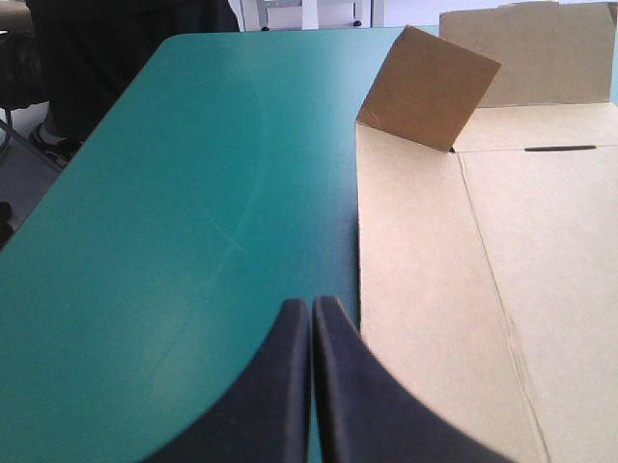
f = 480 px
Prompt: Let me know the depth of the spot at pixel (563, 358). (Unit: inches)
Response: I'd estimate 9.7 inches.

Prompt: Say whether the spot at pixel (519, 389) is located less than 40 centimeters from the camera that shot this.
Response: yes

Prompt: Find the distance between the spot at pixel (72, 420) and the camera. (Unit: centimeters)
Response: Roughly 23.4 centimeters from the viewpoint.

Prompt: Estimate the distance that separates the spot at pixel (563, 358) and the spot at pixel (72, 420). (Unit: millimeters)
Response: I'd say 246 millimeters.

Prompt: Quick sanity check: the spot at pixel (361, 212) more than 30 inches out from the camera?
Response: no

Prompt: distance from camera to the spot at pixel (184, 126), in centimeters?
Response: It's about 42.9 centimeters away.

